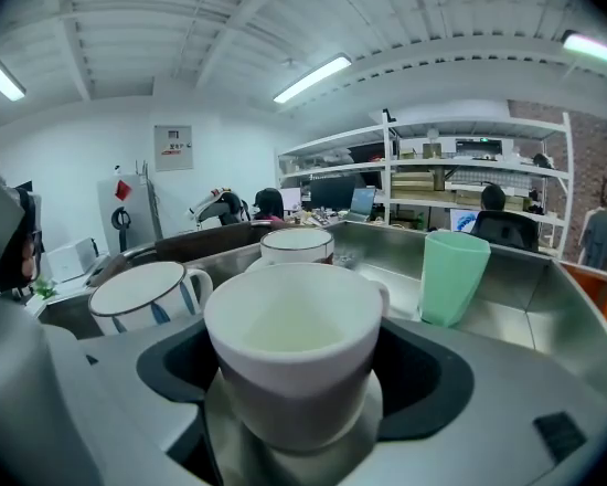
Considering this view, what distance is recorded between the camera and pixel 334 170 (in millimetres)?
2156

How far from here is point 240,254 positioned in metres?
0.193

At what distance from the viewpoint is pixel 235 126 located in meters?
2.132

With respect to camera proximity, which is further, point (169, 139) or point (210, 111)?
point (210, 111)

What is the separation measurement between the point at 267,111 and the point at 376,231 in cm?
334.3

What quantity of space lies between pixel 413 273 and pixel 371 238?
3.47 inches

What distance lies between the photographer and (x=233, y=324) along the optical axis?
0.071 m

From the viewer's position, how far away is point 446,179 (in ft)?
4.242

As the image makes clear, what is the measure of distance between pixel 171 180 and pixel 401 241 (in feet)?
7.581

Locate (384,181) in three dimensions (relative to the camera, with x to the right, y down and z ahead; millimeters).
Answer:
(1643, -1213, 3064)

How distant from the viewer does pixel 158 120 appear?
4.161 ft

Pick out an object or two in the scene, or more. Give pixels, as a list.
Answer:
- blue-striped mug [146,293]
- steel cart tray [523,321]
- dark-rimmed mug [297,246]
- green tumbler [451,277]

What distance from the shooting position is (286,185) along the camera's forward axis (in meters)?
3.034

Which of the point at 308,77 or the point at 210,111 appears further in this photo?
the point at 210,111

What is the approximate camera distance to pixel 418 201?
1460 mm

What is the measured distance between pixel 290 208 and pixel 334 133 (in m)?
2.378

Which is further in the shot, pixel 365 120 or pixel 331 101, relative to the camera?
pixel 365 120

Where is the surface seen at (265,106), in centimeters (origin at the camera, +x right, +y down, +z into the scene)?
(-67.1, -245.1, 242.8)
